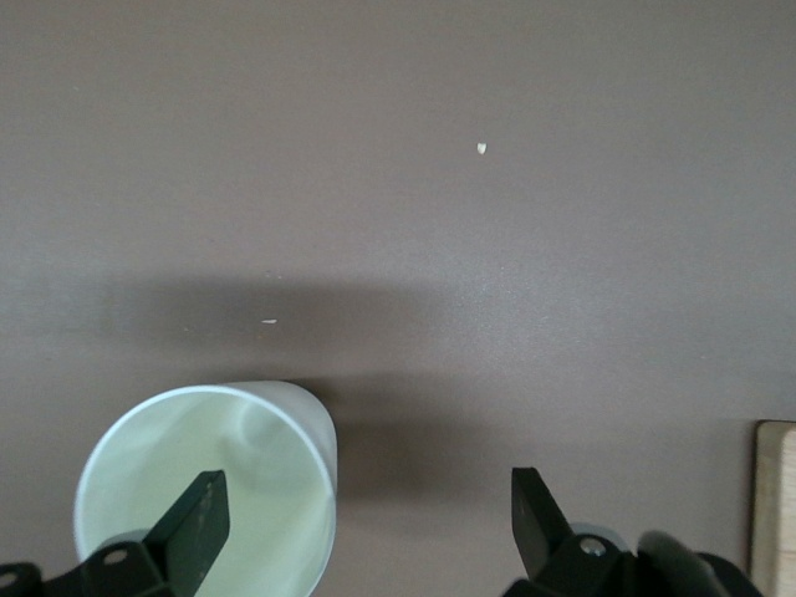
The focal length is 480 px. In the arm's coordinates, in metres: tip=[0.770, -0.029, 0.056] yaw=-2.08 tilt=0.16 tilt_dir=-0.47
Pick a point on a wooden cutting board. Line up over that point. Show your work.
Wooden cutting board: pixel (775, 467)
Spot straight below the gripper: (376, 437)
Error right in the image ≈ 0.172 m
Error up in the image ≈ -0.013 m
Image right, in the arm's axes = (cos(yaw), sin(yaw)) = (cos(-2.08), sin(-2.08)) = (-0.487, -0.873)
Image up, in the arm's axes = (-sin(yaw), cos(yaw)) = (0.873, -0.487)
Move = error right * image right + error up * image up = 0.172 * (-0.487, -0.873) + (-0.013) * (0.873, -0.487) = (-0.095, -0.144) m
Goal = tip + move = (0.770, -0.029) + (-0.095, -0.144) = (0.675, -0.173) m
Length of the move = sqrt((-0.095)^2 + (-0.144)^2) = 0.173 m
Lined up before the move (within 0.02 m)? 0.173 >= 0.02, so no
